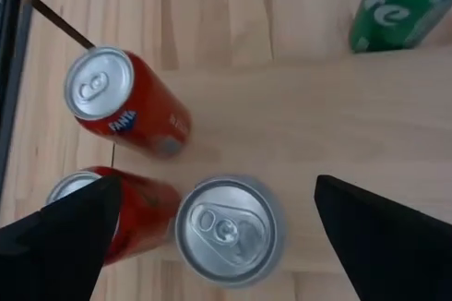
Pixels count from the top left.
Input: Reading this image like a line of English text, which would you reach first, the red Fanta can near 124,102 or the silver-topped can near 227,230?
Output: the red Fanta can
Input: If the camera image were flipped horizontally, on which side of the silver-topped can near 227,230 would the red Fanta can near 124,102 appear, right or left?
Output: right
